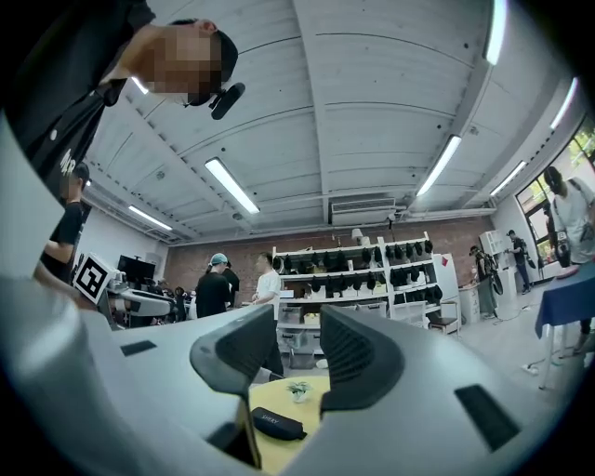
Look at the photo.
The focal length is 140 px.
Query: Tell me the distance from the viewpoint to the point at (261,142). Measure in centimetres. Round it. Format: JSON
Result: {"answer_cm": 165}
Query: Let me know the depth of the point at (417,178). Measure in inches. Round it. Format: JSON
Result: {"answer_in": 84}
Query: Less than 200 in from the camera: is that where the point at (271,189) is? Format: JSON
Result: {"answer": true}
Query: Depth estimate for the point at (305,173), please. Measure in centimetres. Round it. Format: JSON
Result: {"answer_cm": 220}
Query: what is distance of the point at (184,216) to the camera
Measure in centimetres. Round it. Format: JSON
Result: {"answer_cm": 313}
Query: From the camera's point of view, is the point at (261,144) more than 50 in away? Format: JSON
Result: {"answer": true}
